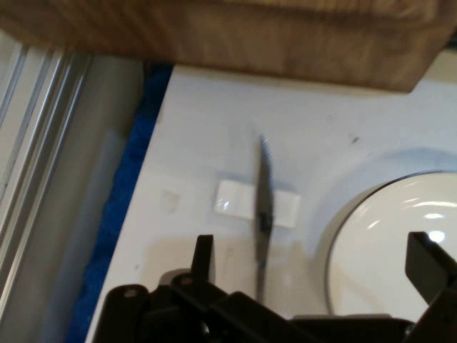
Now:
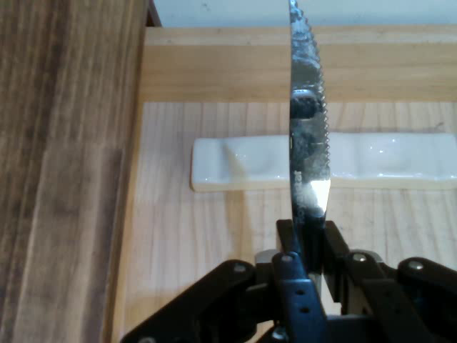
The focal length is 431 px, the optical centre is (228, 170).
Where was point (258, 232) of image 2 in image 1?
out of view
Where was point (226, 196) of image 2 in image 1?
out of view
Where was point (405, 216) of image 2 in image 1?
out of view
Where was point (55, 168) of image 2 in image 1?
out of view
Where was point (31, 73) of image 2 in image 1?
out of view
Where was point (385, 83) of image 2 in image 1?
out of view
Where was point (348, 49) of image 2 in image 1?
out of view
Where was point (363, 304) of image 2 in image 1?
on the gripper
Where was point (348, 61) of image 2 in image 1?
out of view
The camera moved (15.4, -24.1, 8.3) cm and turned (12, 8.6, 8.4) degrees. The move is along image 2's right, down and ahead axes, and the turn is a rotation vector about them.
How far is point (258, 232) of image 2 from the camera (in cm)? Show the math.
Same point in image 1: out of view, so can't triangulate
Depth by eye ≈ 35.5 cm
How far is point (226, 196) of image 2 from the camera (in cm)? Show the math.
Same point in image 1: out of view, so can't triangulate
Depth by eye ≈ 36.5 cm
